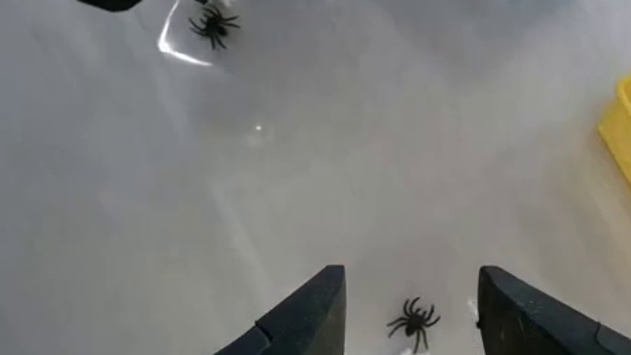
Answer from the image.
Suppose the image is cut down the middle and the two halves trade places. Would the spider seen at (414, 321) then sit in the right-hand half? No
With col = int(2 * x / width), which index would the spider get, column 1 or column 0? Column 1
